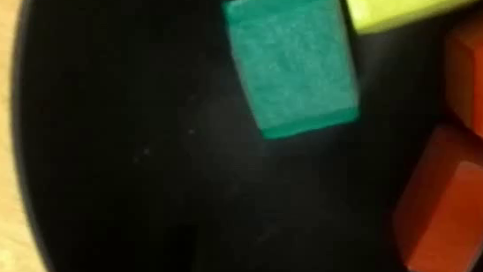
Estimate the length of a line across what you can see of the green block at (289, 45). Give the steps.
True size ≈ 2.6 cm
Endpoints: (233, 59), (345, 32)
Size in pixels = √((345 - 233)² + (59 - 32)²) = 115 px
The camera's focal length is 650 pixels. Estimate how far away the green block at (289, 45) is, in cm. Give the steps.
Distance = focal length · true size / size in pixels = 650 · 2.6 / 115 = 14.7 cm
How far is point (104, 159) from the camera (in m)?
0.15
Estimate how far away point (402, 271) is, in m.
0.19
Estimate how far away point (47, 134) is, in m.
0.13
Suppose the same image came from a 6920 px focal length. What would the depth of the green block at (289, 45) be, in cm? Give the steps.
Distance = focal length · true size / size in pixels = 6920 · 2.6 / 115 = 156.5 cm
